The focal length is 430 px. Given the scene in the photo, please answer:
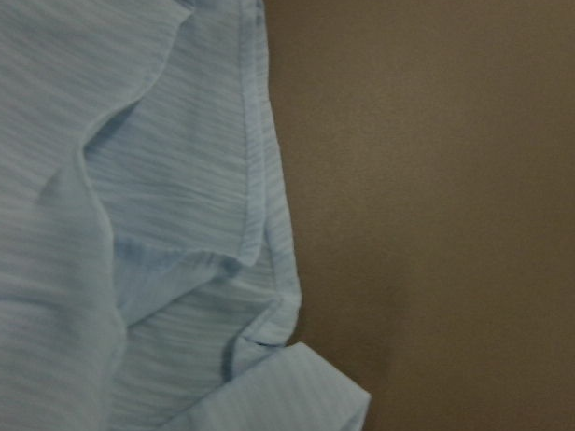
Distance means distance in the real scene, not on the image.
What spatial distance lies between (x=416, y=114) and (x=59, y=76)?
169 millimetres

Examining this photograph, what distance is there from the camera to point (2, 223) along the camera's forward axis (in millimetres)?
158

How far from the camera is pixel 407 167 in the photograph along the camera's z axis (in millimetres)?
216

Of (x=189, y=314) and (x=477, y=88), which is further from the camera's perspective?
(x=477, y=88)

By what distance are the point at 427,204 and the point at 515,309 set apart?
7.0cm

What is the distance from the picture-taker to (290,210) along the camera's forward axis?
0.636 feet

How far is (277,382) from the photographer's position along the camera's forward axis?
0.170m

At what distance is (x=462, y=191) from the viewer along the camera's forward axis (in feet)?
0.731

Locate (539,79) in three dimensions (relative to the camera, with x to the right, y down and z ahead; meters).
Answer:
(0.155, -0.084, 0.262)

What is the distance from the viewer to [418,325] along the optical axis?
0.198 metres

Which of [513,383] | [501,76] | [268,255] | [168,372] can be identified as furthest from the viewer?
[501,76]

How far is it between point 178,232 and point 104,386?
62 mm

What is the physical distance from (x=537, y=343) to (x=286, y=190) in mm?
150

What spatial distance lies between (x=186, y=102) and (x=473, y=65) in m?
0.167

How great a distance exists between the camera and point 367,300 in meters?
0.193

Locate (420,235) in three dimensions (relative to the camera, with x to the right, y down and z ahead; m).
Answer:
(0.065, 0.010, 0.209)

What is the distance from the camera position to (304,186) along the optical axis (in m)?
0.199

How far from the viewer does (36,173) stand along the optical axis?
16.5 cm

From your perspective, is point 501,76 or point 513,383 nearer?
point 513,383

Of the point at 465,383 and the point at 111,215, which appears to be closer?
the point at 111,215

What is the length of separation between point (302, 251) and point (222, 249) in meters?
0.035

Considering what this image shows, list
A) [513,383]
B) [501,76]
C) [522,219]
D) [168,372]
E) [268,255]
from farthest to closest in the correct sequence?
[501,76]
[522,219]
[513,383]
[268,255]
[168,372]

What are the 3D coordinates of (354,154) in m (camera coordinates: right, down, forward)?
(0.033, -0.030, 0.210)
